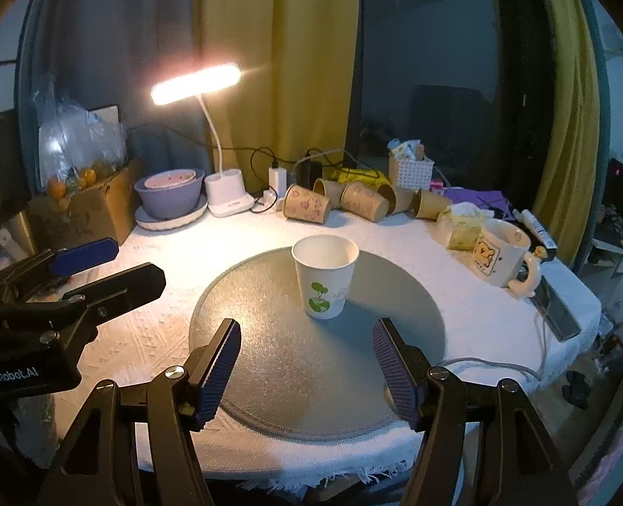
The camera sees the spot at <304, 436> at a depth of eighteen centimetres.
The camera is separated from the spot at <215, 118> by forty-seven centimetres.
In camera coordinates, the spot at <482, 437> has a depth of five centimetres.
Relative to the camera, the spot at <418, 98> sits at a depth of seventy-two centimetres.
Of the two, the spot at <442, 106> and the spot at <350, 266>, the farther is the spot at <442, 106>.
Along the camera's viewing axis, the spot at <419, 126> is seventy-seven centimetres out.
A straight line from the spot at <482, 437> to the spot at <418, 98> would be ninety-five centimetres long.
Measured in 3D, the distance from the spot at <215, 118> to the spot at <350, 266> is forty-four centimetres.
